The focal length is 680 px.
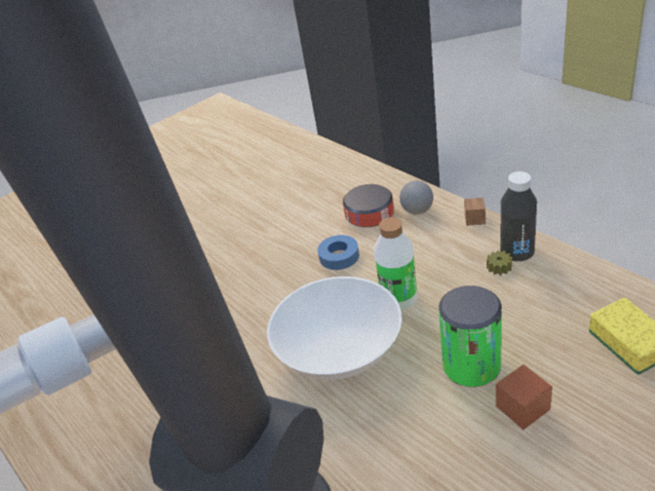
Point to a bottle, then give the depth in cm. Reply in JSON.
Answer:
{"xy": [519, 218], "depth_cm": 94.5}

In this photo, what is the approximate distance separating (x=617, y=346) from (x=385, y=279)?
30.8cm

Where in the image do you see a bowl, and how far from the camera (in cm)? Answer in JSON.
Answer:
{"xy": [334, 327], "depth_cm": 94.1}

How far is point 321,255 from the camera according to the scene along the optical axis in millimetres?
1046

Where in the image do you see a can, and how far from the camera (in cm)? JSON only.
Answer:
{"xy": [471, 335], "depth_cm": 76.7}

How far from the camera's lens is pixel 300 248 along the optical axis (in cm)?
109.9

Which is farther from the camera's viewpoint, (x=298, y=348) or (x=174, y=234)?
(x=298, y=348)

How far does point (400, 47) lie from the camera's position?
2.14 m

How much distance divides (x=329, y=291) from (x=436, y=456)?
284 millimetres

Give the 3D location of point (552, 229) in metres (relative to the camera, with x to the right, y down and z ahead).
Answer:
(0.809, -0.058, 2.398)

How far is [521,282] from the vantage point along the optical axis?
95.9 cm

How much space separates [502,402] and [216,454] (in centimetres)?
37.1

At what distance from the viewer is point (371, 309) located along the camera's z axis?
0.93 metres

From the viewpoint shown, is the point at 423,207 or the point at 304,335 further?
the point at 423,207

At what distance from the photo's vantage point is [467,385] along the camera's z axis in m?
0.82

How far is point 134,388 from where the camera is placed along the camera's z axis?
0.92m

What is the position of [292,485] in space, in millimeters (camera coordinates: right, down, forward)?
(-31, 214, 604)

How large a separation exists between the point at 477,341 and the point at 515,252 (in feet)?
0.84

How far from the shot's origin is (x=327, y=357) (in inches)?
35.45

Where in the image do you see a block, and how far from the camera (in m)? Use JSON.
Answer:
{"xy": [523, 396], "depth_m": 0.751}
